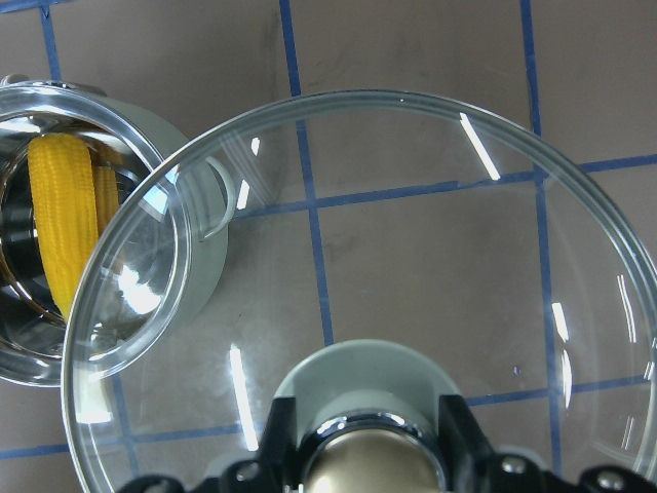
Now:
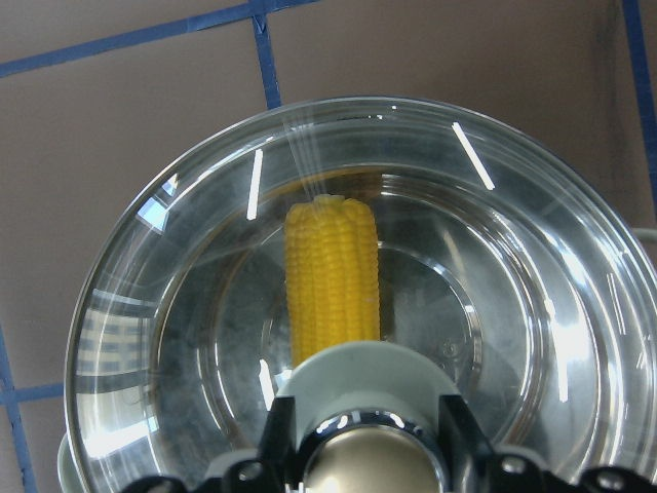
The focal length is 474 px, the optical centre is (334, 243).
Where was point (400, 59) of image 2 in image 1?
[138, 43]
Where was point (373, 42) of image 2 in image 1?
[120, 30]
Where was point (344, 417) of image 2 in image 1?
moved
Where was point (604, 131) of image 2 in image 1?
[268, 101]
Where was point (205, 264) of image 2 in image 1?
out of view
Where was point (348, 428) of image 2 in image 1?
moved
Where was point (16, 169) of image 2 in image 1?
out of view
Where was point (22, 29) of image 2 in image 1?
out of view
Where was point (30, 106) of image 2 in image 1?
out of view
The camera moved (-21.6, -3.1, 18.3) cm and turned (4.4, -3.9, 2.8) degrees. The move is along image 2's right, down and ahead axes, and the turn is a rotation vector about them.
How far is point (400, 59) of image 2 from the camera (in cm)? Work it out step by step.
Same point in image 1: (138, 43)
Lens distortion: small
Corrected for the turn = (138, 43) rotated by (-4.4, 3.9, -2.8) degrees = (171, 97)
Parallax in x = 171 − 400 = -229 px
Pixels from centre = 171 − 334 = -163 px
Depth = (focal length × move right − pixels from centre × move ahead) / parallax = (474 × (-21.6) − (-163) × 18.3) / (-229) = (-10238.4 − (-2982.9)) / (-229) = -7255.5 / (-229) = 31.7 cm
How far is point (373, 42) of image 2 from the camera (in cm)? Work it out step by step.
Same point in image 1: (120, 30)
Lens distortion: small
Corrected for the turn = (120, 30) rotated by (-4.4, 3.9, -2.8) degrees = (155, 87)
Parallax in x = 155 − 373 = -218 px
Pixels from centre = 155 − 334 = -179 px
Depth = (focal length × move right − pixels from centre × move ahead) / parallax = (474 × (-21.6) − (-179) × 18.3) / (-218) = (-10238.4 − (-3275.7)) / (-218) = -6962.7 / (-218) = 31.9 cm
